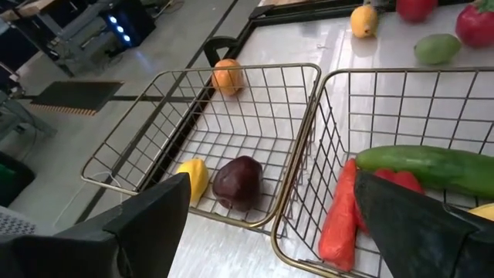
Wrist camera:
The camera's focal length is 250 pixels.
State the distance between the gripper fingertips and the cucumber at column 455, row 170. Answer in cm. Something like 26.6 centimeters.
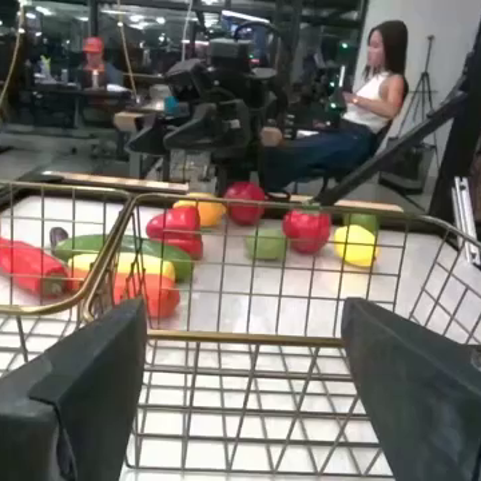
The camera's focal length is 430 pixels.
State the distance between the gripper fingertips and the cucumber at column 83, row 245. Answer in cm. Something like 43.7 centimeters.
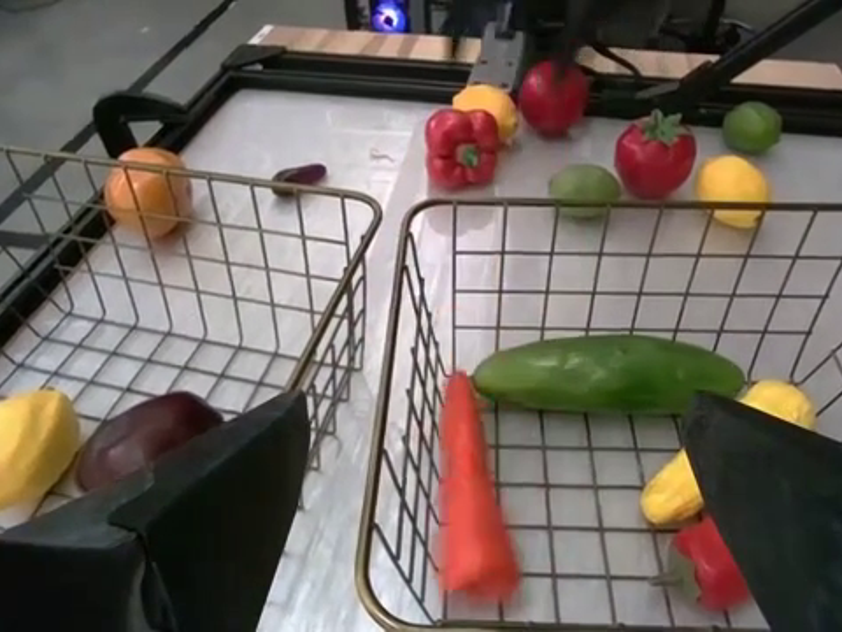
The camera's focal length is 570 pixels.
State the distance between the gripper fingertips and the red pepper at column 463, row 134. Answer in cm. Something like 44.1 centimeters.
